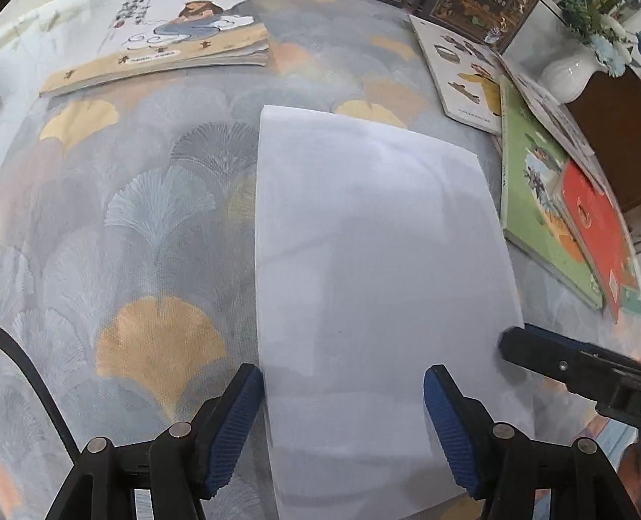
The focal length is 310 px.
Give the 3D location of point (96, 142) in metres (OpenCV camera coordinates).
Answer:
(-0.121, -0.067, 0.125)

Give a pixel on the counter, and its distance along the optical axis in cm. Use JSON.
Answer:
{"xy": [111, 236], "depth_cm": 11.3}

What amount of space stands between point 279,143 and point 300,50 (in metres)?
0.113

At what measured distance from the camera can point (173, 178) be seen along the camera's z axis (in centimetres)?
13.1

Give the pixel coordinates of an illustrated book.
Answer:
(165,32)

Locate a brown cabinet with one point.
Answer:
(640, 141)

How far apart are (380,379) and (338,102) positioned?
0.549 ft

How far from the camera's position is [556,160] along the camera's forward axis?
0.237 m

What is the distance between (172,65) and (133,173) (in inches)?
3.57

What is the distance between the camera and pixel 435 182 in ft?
0.586

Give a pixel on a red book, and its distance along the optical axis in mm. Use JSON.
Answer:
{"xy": [595, 221], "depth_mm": 233}

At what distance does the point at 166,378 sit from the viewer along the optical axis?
102 millimetres

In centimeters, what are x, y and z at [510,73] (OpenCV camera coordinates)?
(22.2, -23.6, 26.9)

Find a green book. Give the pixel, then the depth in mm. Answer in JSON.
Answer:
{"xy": [539, 206], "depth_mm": 205}

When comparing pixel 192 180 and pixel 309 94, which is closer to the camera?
pixel 192 180

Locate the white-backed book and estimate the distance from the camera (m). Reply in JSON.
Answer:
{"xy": [375, 301], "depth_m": 0.138}

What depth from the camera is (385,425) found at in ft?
0.387

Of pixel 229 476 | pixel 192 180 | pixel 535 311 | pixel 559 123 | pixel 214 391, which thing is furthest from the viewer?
pixel 559 123

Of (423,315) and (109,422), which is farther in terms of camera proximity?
(423,315)

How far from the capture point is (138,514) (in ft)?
0.245

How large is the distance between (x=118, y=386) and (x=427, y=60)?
1.159ft

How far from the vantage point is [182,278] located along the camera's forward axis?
118mm

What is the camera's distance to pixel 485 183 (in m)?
0.198
